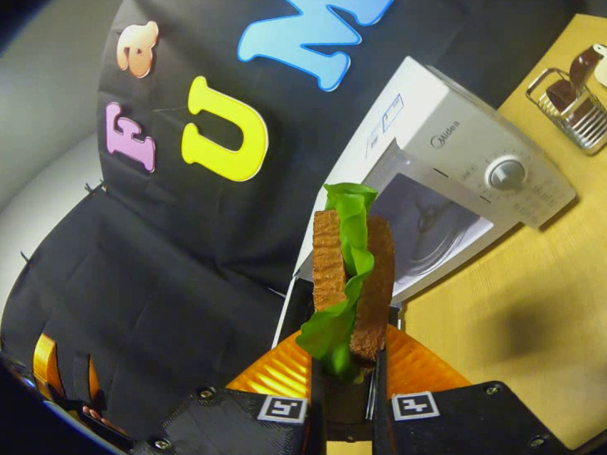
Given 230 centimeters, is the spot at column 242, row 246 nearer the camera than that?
Yes.

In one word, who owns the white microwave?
Unknown

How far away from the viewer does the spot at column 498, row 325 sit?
27.3 centimeters.

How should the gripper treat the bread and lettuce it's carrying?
Keep a gentle, steady grip so the layers don't get crushed or slip apart.

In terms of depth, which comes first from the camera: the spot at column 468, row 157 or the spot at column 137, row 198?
The spot at column 468, row 157.

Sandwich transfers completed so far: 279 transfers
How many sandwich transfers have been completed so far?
So far, 279 transfers have been completed.

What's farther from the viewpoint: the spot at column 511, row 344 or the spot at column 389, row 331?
The spot at column 511, row 344.

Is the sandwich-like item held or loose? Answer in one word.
Held

